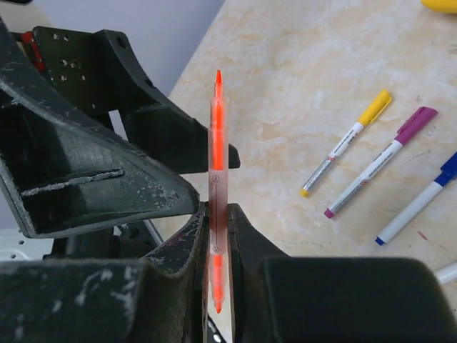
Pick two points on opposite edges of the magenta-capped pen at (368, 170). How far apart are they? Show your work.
True span ≈ 13.8 cm
Endpoints: (325, 214), (431, 108)
Span in pixels = √((431 − 325)² + (214 − 108)²) = 150 px
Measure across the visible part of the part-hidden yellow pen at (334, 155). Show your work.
True span ≈ 13.9 cm
Endpoints: (301, 194), (389, 92)
Span in pixels = √((389 − 301)² + (194 − 92)²) = 135 px
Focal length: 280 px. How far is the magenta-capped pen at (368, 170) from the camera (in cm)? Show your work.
Distance = focal length × true span ÷ span in pixels = 280 × 13.8 ÷ 150 = 25.8 cm
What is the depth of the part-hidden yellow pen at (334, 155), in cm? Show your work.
Distance = focal length × true span ÷ span in pixels = 280 × 13.9 ÷ 135 = 28.8 cm
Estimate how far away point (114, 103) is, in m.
0.185
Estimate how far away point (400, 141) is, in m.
0.263
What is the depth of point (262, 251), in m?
0.086
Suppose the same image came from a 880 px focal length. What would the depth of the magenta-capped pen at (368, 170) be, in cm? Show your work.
Distance = focal length × true span ÷ span in pixels = 880 × 13.8 ÷ 150 = 81.0 cm
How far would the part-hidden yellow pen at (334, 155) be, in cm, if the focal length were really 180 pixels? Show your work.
Distance = focal length × true span ÷ span in pixels = 180 × 13.9 ÷ 135 = 18.5 cm
